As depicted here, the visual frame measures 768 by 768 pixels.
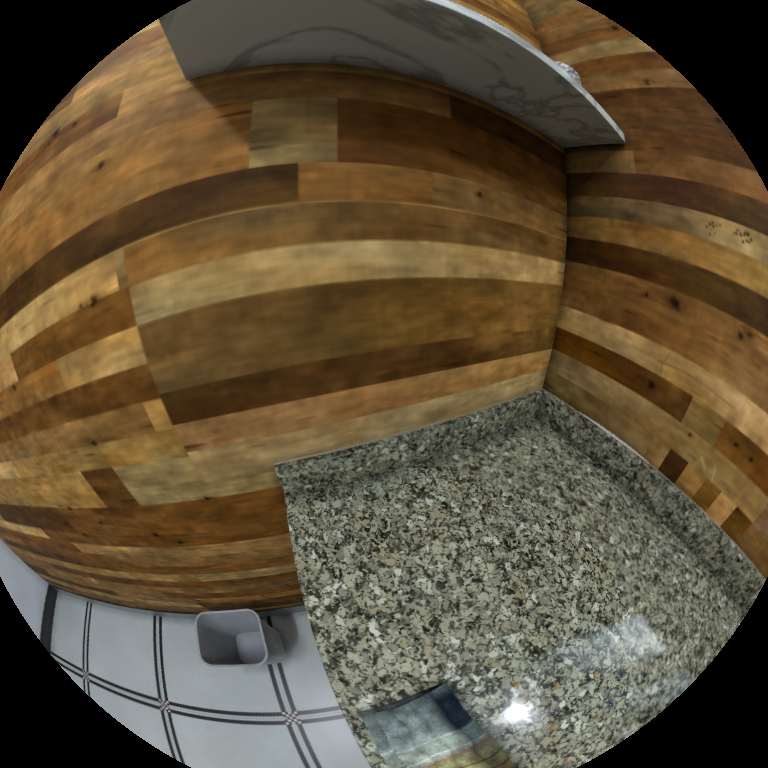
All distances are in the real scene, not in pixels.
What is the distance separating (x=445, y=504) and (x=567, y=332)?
471 mm

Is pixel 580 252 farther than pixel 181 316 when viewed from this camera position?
Yes

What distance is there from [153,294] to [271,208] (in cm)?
18.6

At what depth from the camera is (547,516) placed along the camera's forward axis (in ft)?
1.17

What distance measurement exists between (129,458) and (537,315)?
2.795 feet

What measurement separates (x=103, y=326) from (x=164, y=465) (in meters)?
0.25

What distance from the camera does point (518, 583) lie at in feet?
0.86

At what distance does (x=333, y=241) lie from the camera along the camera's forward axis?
11.36 inches

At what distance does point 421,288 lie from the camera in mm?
362

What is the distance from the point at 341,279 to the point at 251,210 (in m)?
0.15

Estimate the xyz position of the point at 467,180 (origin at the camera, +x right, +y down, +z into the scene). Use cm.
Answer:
(13.0, -31.7, 30.1)

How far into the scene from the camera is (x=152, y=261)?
0.20 metres

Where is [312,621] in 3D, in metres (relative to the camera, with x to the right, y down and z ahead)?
(-0.094, 0.314, 0.231)

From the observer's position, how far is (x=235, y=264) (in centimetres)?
25.6

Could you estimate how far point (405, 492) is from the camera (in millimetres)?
441

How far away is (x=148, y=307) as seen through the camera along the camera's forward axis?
0.23 metres

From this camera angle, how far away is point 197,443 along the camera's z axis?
13.06 inches

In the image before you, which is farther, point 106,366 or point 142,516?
point 142,516

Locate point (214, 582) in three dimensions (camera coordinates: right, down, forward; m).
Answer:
(-0.522, 0.612, 0.508)

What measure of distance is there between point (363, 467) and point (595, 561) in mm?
458

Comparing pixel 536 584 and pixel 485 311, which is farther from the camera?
pixel 485 311
